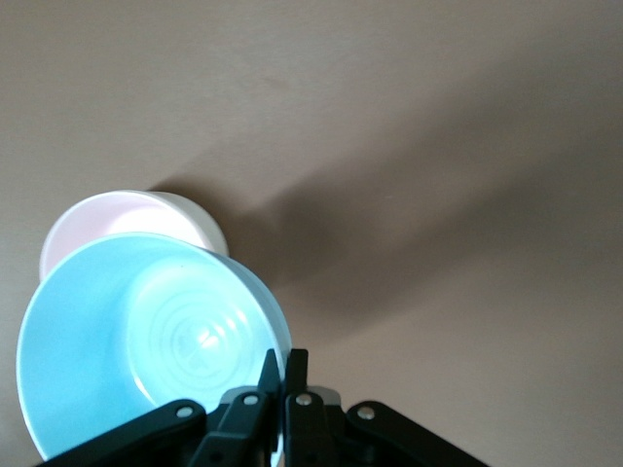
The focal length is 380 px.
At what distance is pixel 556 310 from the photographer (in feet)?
0.895

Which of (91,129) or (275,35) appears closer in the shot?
(275,35)

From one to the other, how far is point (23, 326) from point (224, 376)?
0.324ft

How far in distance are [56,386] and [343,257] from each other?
0.617 ft

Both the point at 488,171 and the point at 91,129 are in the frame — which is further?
the point at 91,129

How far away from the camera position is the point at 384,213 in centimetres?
27.0

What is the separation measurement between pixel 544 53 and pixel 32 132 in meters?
0.365

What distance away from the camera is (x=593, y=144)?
235 millimetres

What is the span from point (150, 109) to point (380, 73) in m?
0.164

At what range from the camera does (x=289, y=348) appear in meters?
0.157

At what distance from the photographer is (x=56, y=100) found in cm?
27.9

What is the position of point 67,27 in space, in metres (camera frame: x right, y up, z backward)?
(-0.173, 0.145, -0.262)

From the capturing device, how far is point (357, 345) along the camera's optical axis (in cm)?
30.7

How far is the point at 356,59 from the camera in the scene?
0.790 ft

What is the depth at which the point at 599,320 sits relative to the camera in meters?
0.270

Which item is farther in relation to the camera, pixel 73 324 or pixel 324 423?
pixel 73 324

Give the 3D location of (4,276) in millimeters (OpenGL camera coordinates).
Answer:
(-279, -38, -337)

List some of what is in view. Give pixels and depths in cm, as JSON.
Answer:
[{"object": "blue bowl", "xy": [145, 341], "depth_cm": 18.7}, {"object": "pink bowl", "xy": [118, 221], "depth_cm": 27.3}]
